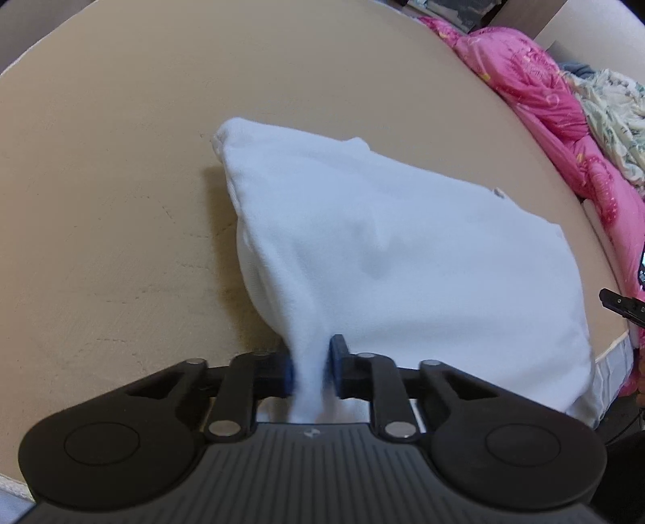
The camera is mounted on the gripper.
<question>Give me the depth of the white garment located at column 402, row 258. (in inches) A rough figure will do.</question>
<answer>roughly 7 inches</answer>
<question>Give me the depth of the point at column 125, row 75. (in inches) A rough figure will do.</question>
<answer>roughly 8 inches</answer>
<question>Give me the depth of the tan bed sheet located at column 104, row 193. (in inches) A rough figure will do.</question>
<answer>roughly 6 inches</answer>
